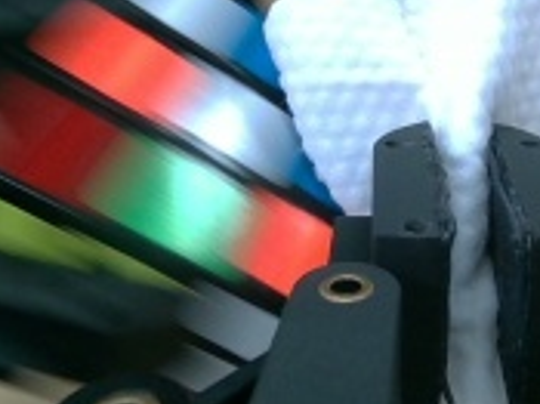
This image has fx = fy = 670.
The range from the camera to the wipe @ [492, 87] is 9.8 cm.
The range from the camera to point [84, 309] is 9.4 cm.
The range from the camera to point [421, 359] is 7.7 cm.
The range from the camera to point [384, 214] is 7.7 cm.
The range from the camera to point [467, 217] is 9.1 cm.
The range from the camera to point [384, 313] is 6.5 cm.
